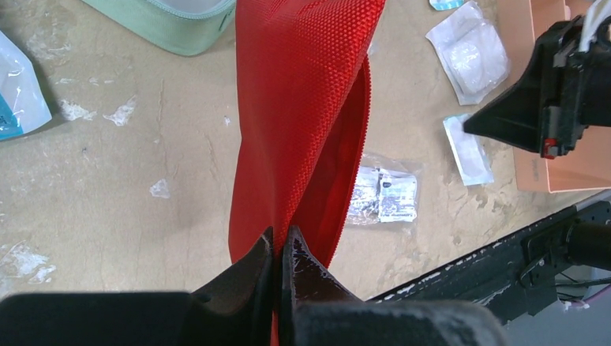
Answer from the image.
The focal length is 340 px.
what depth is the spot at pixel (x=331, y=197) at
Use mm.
The depth is 148 millimetres.
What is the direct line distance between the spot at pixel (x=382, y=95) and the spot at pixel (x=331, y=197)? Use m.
Somewhere around 0.262 metres.
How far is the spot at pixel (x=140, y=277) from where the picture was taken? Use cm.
Around 28.9 centimetres.
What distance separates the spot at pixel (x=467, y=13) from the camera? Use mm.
Roughly 422 millimetres from the viewpoint.
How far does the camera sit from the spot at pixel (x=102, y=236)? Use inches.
Its depth is about 10.9 inches.
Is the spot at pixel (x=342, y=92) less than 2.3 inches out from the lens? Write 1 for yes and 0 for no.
0
